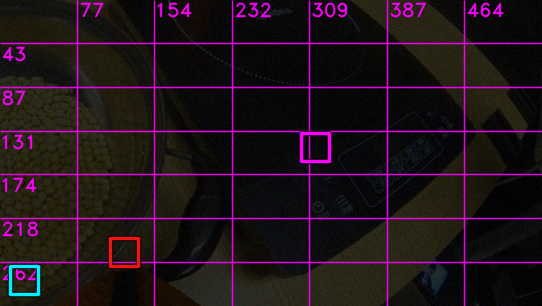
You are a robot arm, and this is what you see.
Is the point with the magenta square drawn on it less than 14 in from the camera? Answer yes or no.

Yes.

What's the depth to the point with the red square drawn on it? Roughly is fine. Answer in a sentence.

The photo places the point with the red square drawn on it at a depth of 7 in.

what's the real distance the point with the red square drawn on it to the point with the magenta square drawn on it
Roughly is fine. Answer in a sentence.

The actual distance between the point with the red square drawn on it and the point with the magenta square drawn on it is close to 6 in.

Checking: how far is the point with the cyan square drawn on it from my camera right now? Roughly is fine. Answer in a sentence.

The distance between the lens and the point with the cyan square drawn on it is 5 in.

